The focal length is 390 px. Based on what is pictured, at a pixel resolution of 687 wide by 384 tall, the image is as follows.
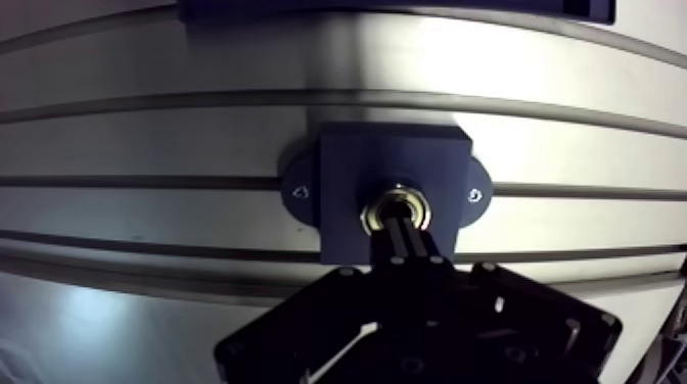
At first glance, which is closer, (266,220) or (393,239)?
(393,239)

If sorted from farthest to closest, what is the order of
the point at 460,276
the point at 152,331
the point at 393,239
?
1. the point at 152,331
2. the point at 393,239
3. the point at 460,276

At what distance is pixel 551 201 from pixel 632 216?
81 mm

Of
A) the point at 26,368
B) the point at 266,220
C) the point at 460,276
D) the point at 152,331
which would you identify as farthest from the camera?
the point at 26,368

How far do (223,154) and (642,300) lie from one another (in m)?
0.34

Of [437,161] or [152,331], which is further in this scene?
[152,331]

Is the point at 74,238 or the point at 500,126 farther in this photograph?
the point at 74,238

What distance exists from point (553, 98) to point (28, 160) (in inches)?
13.56

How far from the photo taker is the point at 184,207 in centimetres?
23.1

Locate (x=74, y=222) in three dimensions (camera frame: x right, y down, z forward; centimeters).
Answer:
(-18.3, 1.9, 23.9)

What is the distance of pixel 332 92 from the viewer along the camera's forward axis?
0.657 ft

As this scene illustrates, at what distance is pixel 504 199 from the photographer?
0.725 ft

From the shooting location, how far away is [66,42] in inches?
7.24

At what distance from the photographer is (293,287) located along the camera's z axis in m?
0.26

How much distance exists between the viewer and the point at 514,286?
0.12 m

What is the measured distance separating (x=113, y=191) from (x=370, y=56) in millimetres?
178

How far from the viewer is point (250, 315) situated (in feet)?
0.83

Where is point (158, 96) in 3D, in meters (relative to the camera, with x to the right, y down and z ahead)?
(-0.096, -0.057, 0.203)

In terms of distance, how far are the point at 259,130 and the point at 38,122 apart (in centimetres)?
15.7

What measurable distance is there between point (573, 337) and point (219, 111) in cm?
19.2

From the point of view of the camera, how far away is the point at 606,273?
0.807 feet

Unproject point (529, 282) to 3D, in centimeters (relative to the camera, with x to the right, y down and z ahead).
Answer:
(6.9, 3.0, 12.0)

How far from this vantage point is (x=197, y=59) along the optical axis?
19.0 cm
